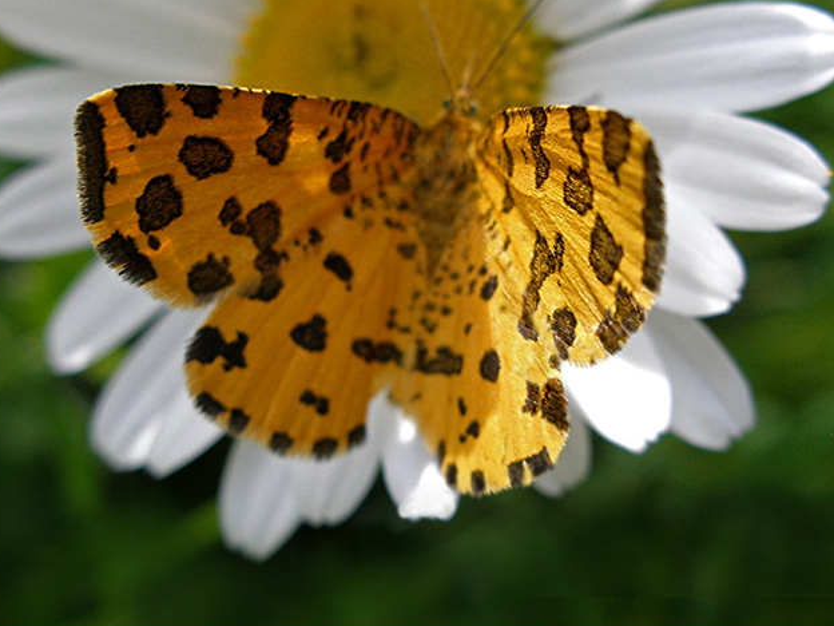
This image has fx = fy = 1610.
The z-distance from the camera to the white petal near <705, 60> is 85 mm.
As the crow flies, pixel <304, 218> to the white petal near <705, 60> is 23 mm.
The yellow pollen disc appears at a camera distance of 94 mm.
Measured from the camera, pixel <304, 218> is 81 mm away.
The range from the camera to pixel <742, 214> is 83 mm.
Pixel <116, 157> appears at a camera distance of 75 mm.
